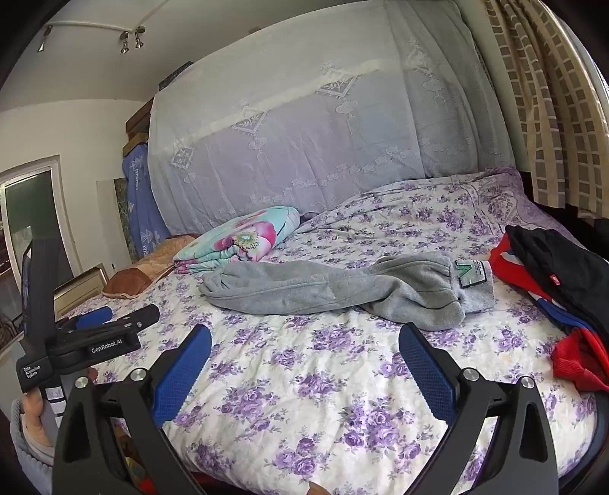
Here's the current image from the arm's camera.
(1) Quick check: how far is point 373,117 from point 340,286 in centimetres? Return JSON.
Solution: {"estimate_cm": 74.8}
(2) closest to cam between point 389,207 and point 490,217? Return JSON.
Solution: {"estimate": "point 490,217"}
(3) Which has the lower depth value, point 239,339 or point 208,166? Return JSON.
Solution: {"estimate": "point 239,339"}
